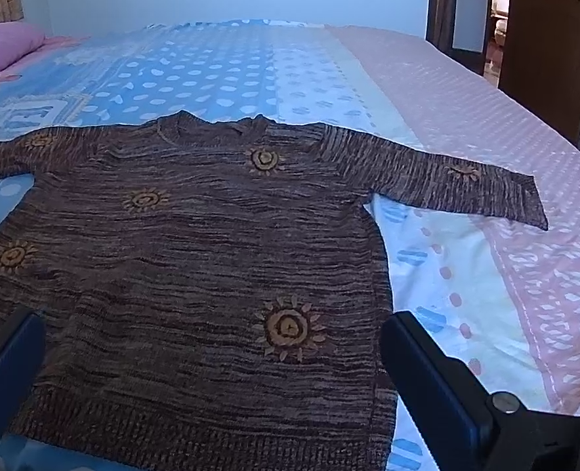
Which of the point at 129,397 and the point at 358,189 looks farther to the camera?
the point at 358,189

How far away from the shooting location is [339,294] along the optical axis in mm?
329

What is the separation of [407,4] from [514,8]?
0.950 m

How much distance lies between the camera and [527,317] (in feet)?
1.044

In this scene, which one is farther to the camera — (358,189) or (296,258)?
(358,189)

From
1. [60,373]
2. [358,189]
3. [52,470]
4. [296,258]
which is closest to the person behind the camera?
[52,470]

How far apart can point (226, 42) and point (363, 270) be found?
0.998 metres

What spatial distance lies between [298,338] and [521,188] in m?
0.361

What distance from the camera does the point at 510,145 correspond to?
59.3cm

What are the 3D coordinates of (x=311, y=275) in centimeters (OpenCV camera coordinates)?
(1.9, 3.4, 34.4)

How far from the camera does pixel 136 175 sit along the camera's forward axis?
47.0 cm

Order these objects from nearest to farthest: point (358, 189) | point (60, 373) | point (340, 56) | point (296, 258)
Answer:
point (60, 373) < point (296, 258) < point (358, 189) < point (340, 56)

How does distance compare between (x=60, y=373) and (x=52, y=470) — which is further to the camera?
(x=60, y=373)

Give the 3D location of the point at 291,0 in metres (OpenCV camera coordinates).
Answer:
(0.063, -1.406, 2.142)

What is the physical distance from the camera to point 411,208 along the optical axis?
439 mm

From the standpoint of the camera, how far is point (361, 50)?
107.3 cm

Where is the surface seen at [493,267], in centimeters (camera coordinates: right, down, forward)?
(20.3, 3.5, 36.3)

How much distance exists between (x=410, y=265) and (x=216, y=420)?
0.216 metres

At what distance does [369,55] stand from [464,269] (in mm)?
848

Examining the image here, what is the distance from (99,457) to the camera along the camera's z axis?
21.8 centimetres

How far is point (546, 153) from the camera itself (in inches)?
23.24

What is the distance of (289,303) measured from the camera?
319 millimetres

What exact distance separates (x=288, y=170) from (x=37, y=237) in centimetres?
29.6
